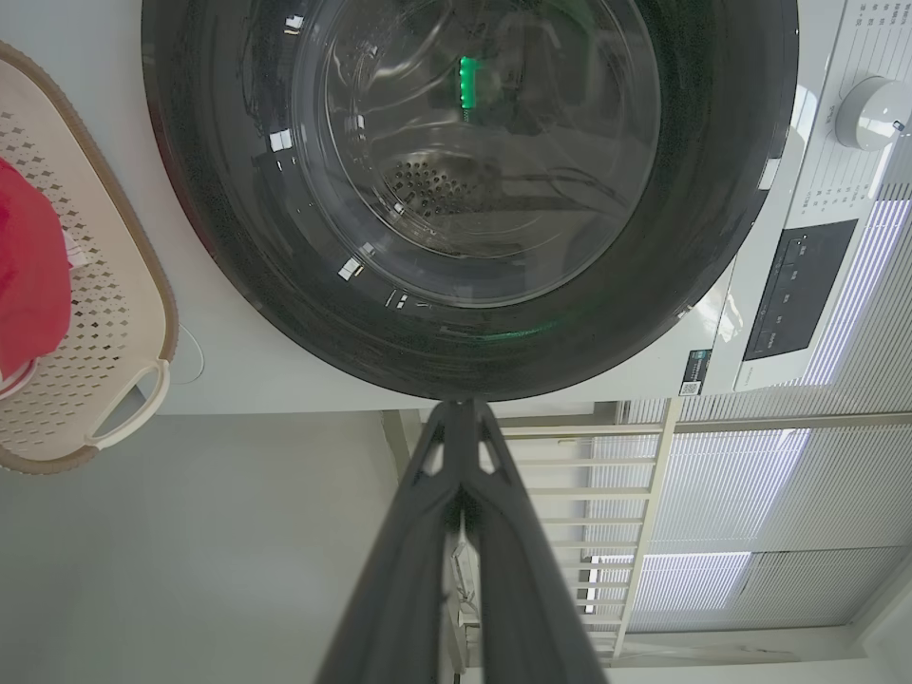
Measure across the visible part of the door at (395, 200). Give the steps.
True span ≈ 46.6 cm
Edge pixels: (180, 200), (763, 200)
Apparent span = 763 - 180 = 583 px
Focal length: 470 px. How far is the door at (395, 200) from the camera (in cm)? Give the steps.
Distance = focal length × true span / apparent span = 470 × 46.6 / 583 = 37.6 cm
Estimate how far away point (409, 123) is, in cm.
41.8
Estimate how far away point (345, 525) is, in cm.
119.4
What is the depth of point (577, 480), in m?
1.835
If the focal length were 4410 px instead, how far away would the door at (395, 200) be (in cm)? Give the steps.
Distance = focal length × true span / apparent span = 4410 × 46.6 / 583 = 352.5 cm
